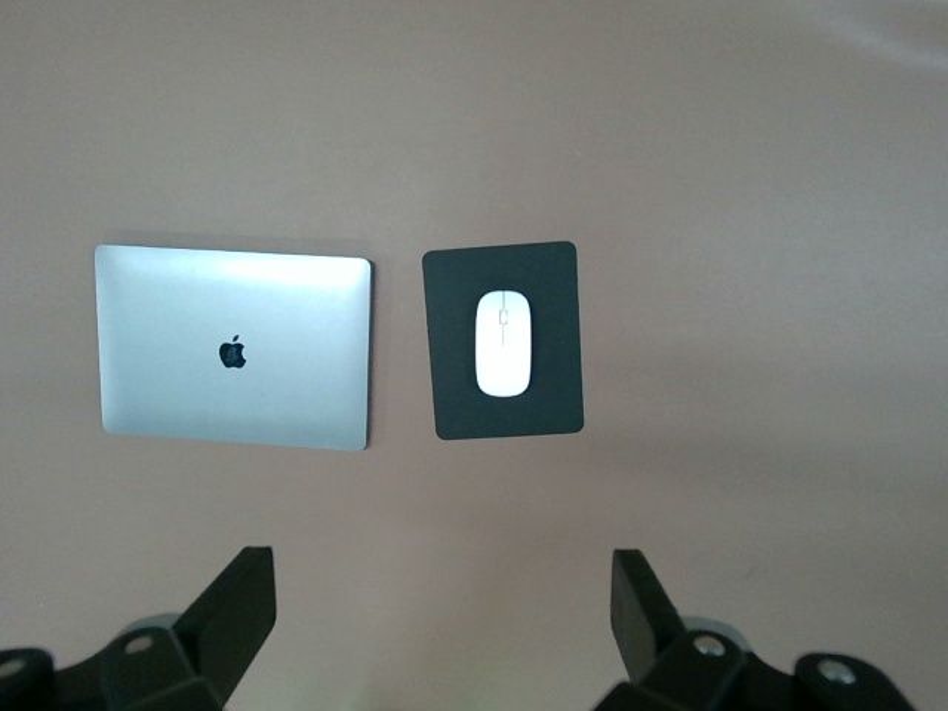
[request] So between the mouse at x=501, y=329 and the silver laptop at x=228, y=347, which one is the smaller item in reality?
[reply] mouse
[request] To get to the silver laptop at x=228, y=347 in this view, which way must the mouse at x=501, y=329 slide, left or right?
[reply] left
